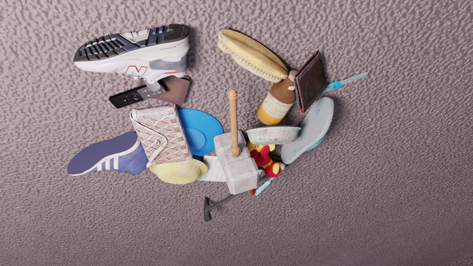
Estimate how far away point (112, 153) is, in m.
0.942
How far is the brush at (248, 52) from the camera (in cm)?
75.2
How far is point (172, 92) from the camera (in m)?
0.817
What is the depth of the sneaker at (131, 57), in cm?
72.2
